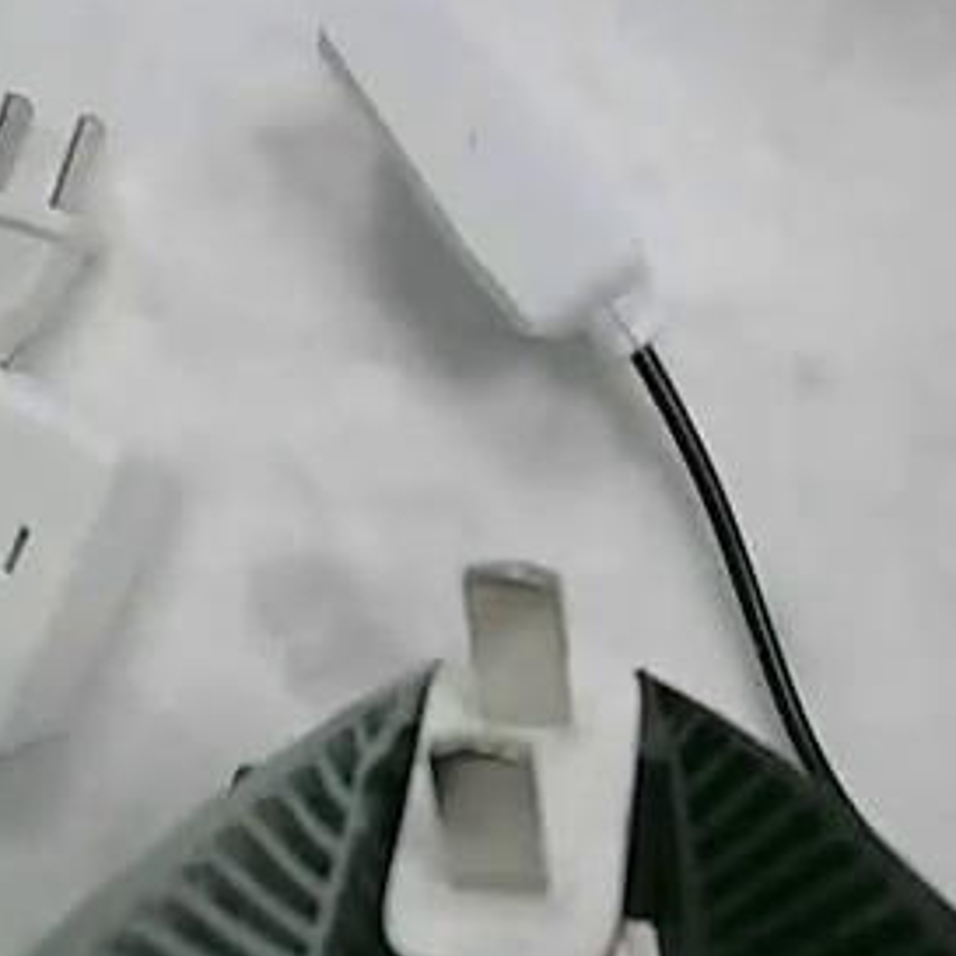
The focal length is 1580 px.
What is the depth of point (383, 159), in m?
0.230
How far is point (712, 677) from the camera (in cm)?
21.1
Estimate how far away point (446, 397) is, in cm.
22.4
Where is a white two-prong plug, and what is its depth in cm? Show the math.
Pixel: (509, 873)
Opposite edges: (405, 825), (628, 840)
Span in pixels = √((628 - 405)² + (840 - 825)²) = 224 px
Real span ≈ 1.5 cm
Depth = focal length · real span / span in pixels = 1580 · 1.5 / 224 = 10.6 cm
